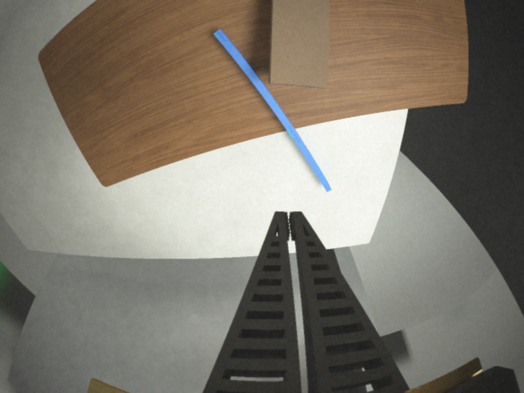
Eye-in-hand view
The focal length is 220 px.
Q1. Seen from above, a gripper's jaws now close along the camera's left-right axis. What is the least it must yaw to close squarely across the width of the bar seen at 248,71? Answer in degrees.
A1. 32 deg

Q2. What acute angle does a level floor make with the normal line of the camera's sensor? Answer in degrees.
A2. 52 deg

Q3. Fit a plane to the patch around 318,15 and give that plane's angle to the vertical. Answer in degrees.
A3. 76 deg

